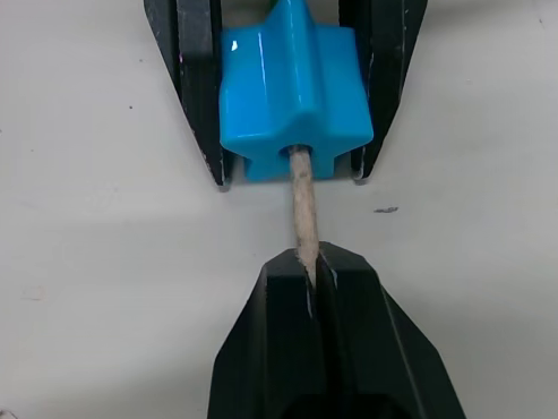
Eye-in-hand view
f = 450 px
Is the separation between the blue block at pixel [293, 70] and the camera under 4 centimetres? True or false?
False
For the point at [411, 275] and the point at [396, 321], which is farther from the camera?
The point at [411, 275]
Need the closer of the point at [67, 57] and the point at [165, 255] to the camera.
The point at [165, 255]
Find the depth of the point at [371, 256].
10.5 centimetres
How far would I have to move to get from the blue block at pixel [293, 70] to the point at [411, 275] in a straight line?
5.3 centimetres
How much distance lies between the point at [371, 256] and the point at [84, 379], point to point?
6.9 centimetres
In this picture, how far from the camera is the point at [117, 191]?
10.7 centimetres
How far is the point at [396, 321] to the point at [165, 255]?
5.6 centimetres
